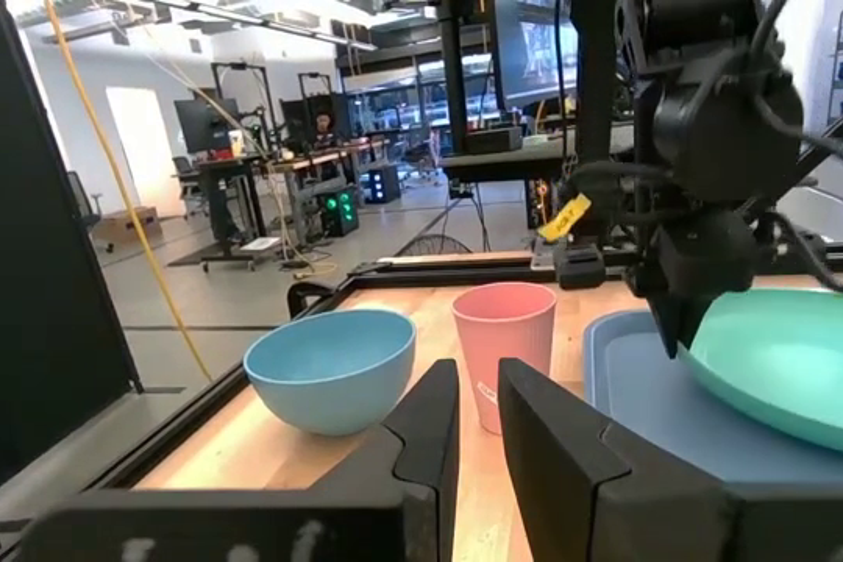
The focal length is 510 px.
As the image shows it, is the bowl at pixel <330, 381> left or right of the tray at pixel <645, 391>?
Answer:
left
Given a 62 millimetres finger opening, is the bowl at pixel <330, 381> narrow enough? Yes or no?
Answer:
no
